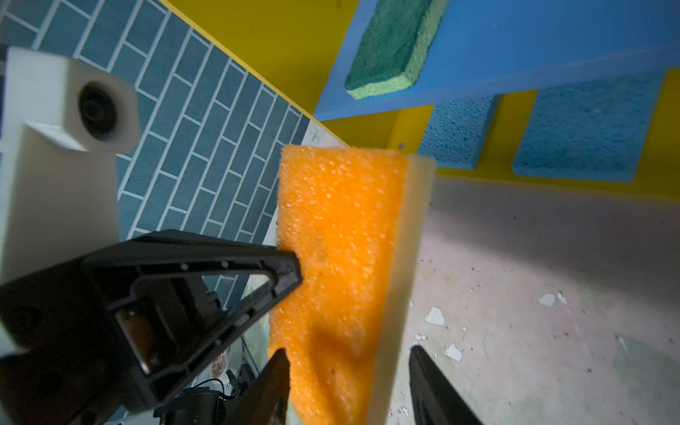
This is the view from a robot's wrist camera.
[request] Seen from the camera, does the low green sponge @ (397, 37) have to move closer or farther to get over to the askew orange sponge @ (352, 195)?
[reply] closer
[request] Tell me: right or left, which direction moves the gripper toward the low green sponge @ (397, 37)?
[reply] right
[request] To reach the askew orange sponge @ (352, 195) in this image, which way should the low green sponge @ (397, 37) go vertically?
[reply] down
